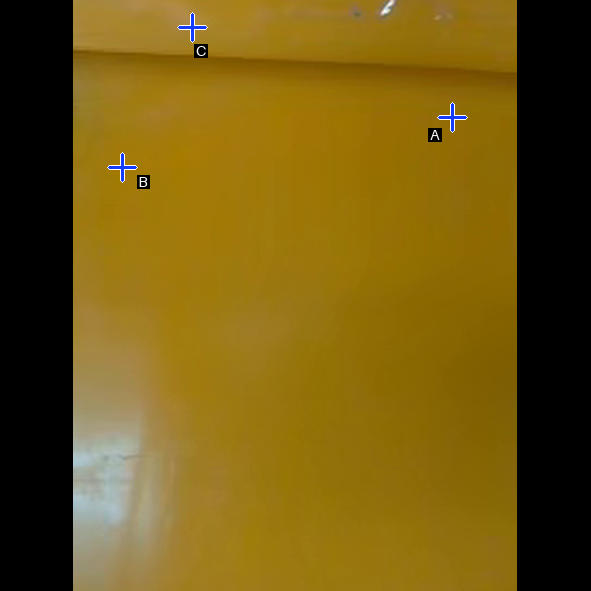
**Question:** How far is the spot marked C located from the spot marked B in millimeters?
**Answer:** 83 mm.

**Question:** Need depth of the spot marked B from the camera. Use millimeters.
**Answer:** 220 mm.

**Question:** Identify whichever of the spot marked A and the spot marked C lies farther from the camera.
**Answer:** The spot marked A.

